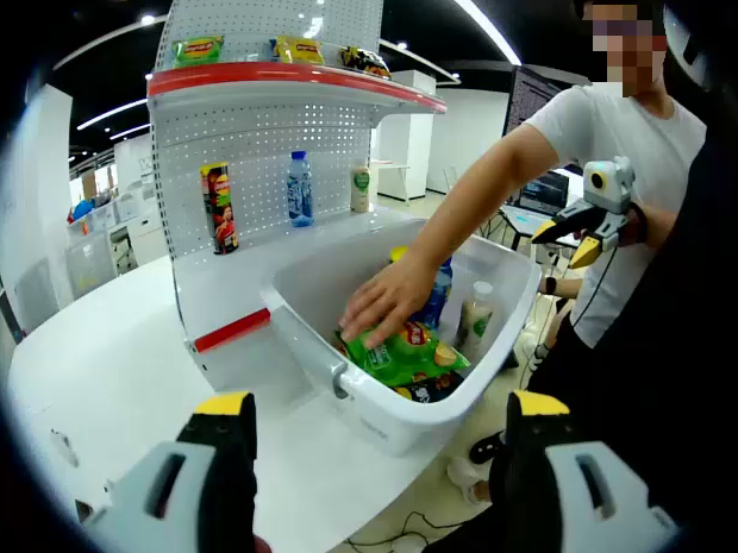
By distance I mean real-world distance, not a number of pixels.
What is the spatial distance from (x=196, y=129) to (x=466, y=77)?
5.26 metres

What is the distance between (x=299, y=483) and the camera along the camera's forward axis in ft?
0.88

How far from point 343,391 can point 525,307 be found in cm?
25.5

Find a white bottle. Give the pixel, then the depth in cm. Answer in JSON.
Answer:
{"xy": [477, 315], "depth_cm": 42.9}

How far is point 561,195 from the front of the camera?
86.8 cm

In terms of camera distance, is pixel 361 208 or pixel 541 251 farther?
pixel 541 251

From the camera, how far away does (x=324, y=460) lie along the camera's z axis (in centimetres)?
30.7

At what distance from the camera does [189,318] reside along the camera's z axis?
1.073ft

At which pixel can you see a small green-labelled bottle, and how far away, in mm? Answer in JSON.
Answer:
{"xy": [360, 188], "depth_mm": 749}

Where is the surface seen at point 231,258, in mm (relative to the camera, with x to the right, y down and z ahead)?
(-310, -40, 502)

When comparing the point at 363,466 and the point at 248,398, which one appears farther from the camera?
the point at 363,466

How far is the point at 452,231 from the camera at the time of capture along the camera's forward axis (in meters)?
0.34

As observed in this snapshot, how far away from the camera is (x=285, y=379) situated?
0.43 m

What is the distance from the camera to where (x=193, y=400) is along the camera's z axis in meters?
0.35

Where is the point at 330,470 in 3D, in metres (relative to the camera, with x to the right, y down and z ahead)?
(-0.063, 0.294, 0.293)

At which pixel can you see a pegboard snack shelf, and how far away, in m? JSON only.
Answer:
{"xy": [289, 81], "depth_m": 0.293}

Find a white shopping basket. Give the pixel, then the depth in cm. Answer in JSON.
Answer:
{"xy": [305, 345], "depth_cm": 22.8}

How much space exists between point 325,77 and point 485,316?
517 millimetres

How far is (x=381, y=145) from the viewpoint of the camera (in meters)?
4.18

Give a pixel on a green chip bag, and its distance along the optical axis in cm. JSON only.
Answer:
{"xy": [410, 354], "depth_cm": 35.2}

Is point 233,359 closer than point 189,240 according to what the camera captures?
Yes

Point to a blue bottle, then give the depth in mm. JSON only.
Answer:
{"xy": [437, 295], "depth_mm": 485}

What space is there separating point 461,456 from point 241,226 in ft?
4.17
